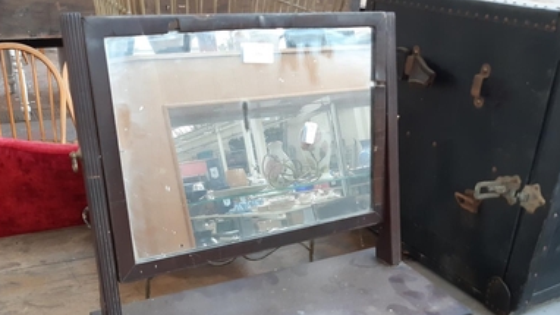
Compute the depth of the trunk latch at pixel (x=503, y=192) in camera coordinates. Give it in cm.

~135.4 cm

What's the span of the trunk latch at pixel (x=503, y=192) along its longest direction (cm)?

~13.7 cm

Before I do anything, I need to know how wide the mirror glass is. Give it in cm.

~36.4 cm

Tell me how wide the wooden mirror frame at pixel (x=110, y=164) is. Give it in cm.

~41.1 cm

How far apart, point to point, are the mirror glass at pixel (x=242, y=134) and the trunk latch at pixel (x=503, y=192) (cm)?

~45.0 cm

